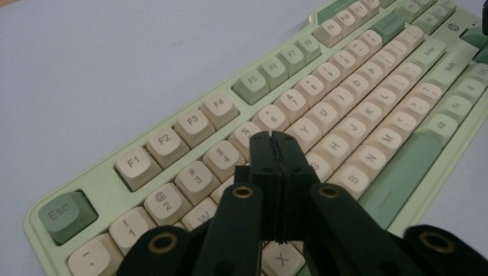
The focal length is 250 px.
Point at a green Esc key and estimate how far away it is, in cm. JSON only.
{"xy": [68, 214], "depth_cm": 11.3}
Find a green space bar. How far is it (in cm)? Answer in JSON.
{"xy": [384, 197], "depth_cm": 13.0}
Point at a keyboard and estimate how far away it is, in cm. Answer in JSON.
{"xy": [370, 85], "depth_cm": 17.4}
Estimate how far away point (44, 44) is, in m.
0.233
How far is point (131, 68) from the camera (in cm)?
21.8
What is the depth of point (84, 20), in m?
0.255
